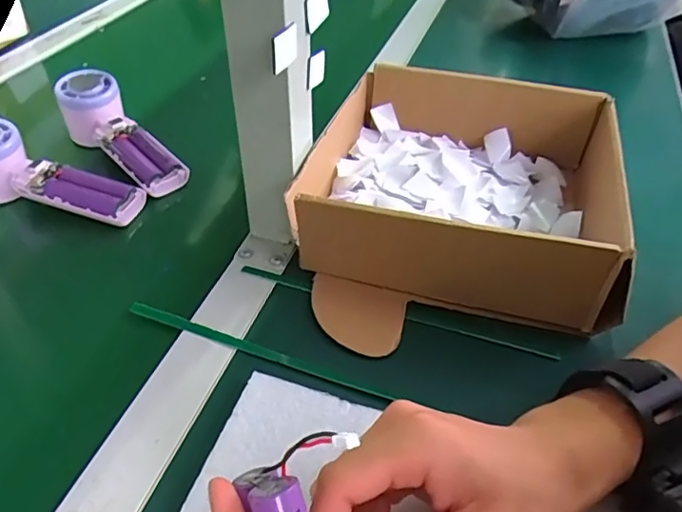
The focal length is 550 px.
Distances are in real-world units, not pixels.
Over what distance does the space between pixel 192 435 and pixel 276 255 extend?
0.151 m

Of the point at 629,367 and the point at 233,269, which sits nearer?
the point at 629,367

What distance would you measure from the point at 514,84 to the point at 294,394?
12.61 inches

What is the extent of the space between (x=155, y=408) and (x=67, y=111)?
0.332 metres

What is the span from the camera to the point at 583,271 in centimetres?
33.0

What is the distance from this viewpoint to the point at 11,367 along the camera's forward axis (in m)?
0.751

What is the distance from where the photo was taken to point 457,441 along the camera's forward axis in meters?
0.216

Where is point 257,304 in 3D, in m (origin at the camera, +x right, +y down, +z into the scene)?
(-0.059, 0.034, 0.388)

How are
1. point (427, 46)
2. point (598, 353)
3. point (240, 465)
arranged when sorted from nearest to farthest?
1. point (240, 465)
2. point (598, 353)
3. point (427, 46)

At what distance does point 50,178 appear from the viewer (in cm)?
44.4

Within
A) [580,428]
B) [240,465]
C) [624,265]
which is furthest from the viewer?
[624,265]

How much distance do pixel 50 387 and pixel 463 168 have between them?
66.8 centimetres

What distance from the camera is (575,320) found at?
357mm

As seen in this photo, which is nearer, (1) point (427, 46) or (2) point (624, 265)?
(2) point (624, 265)

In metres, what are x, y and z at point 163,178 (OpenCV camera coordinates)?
(-0.155, -0.067, 0.473)

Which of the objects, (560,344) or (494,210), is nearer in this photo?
(560,344)

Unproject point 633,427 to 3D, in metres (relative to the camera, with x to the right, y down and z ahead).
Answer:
(0.132, 0.078, 0.255)

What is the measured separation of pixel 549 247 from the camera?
0.325 meters

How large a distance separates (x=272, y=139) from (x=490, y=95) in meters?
0.228

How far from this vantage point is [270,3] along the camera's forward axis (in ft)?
1.001

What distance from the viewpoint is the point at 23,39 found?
0.722 metres

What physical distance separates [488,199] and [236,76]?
211 millimetres

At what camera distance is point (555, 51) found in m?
0.772
